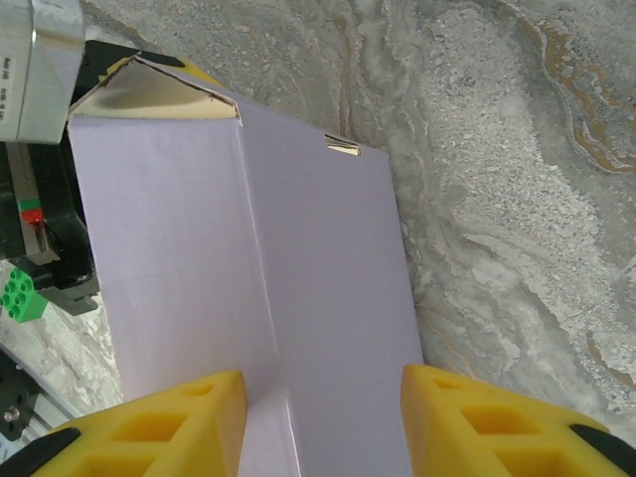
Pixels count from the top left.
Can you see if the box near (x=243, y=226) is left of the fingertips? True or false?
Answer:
true
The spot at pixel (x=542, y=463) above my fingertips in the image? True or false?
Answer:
false
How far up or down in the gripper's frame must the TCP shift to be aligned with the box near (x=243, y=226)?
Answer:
30 mm up
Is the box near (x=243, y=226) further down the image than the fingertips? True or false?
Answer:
false
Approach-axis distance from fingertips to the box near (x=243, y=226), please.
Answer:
about 28 mm
